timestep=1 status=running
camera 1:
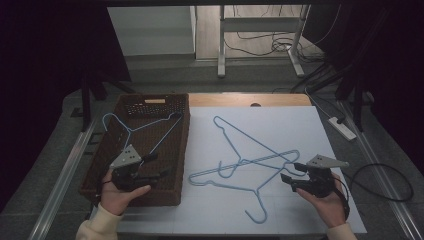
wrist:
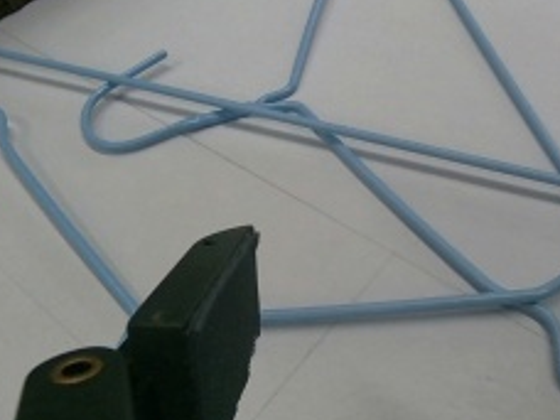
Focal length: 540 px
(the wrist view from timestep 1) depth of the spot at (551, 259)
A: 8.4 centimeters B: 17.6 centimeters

B: 17.6 centimeters

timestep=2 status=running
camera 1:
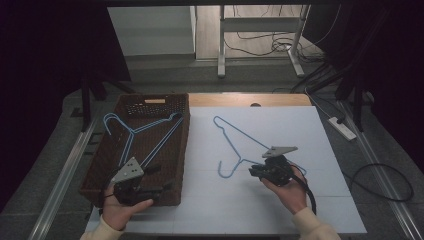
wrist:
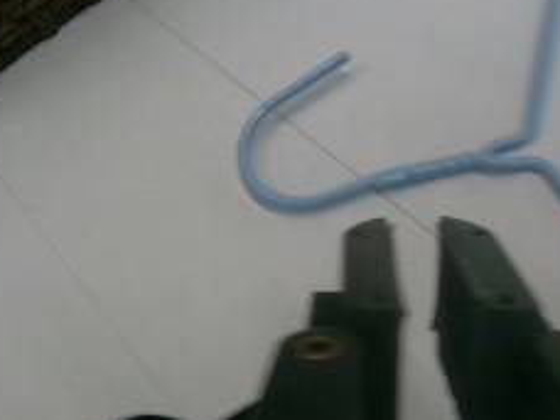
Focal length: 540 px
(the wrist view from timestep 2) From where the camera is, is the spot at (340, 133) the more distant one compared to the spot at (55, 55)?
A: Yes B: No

B: No

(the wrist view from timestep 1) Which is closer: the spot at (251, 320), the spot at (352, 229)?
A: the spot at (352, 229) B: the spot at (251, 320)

B: the spot at (251, 320)

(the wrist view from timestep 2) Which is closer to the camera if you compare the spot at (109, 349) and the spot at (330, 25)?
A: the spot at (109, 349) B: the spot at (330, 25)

A: the spot at (109, 349)

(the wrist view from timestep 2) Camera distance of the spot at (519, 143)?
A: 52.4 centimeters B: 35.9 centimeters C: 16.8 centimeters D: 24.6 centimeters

C: 16.8 centimeters

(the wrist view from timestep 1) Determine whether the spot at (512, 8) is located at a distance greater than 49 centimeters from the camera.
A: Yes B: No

B: No

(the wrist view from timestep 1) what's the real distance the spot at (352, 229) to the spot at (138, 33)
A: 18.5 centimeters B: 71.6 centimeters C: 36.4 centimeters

A: 18.5 centimeters

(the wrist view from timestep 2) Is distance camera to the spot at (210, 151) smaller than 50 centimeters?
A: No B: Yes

B: Yes

